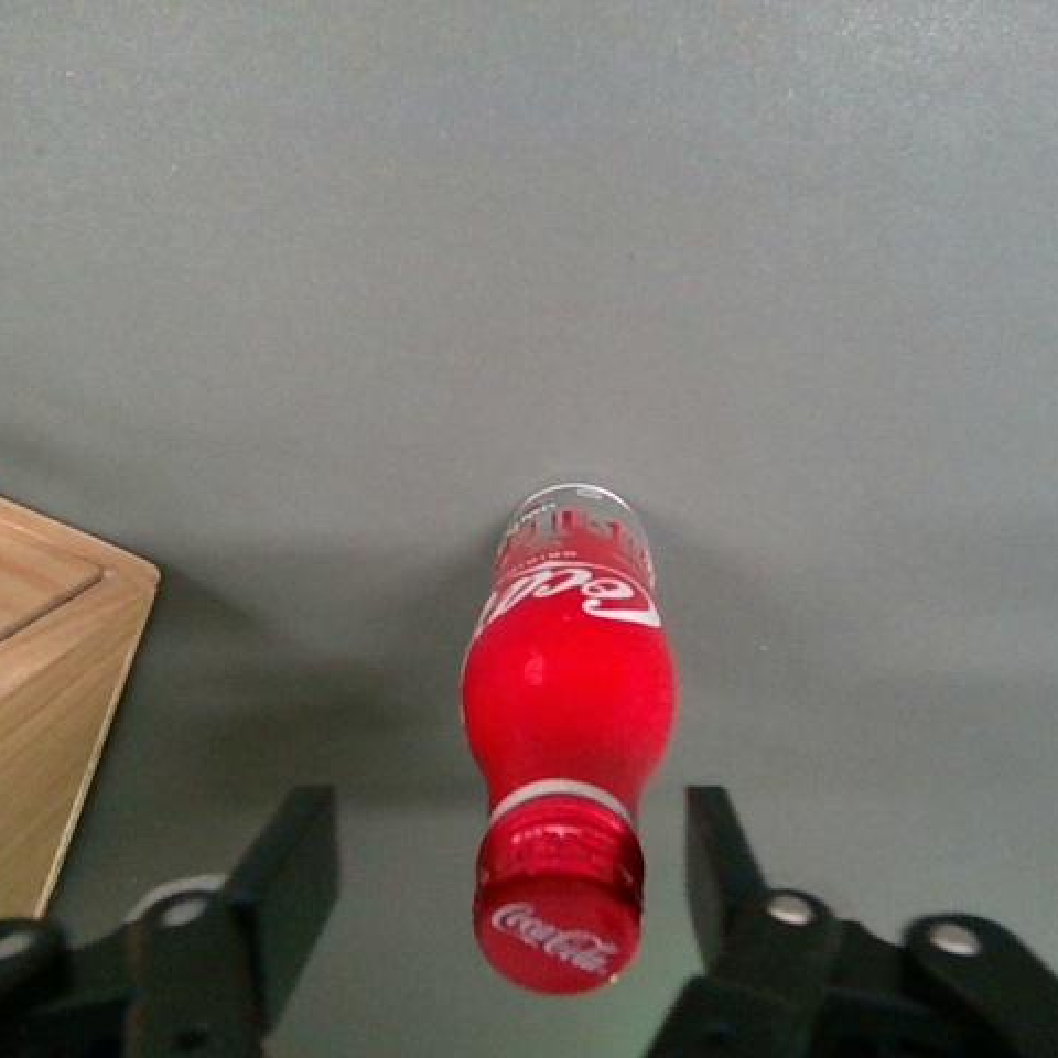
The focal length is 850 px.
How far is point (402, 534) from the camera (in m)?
0.303
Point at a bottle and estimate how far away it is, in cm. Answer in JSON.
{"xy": [569, 671], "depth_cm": 17.8}
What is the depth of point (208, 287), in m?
0.278
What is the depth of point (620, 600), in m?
0.202
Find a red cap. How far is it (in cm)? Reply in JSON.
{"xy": [558, 860], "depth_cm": 12.9}
